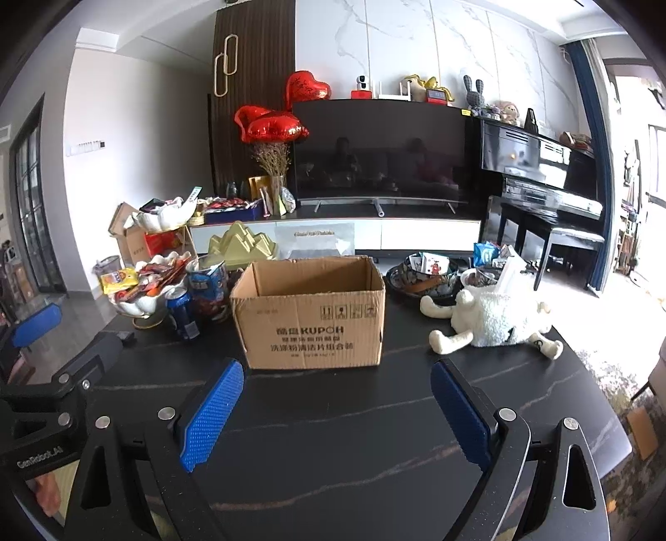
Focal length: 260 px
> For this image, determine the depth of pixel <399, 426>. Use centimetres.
32.7 cm
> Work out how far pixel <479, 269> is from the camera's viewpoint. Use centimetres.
60.2 cm
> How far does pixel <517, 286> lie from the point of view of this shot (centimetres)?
44.8 cm
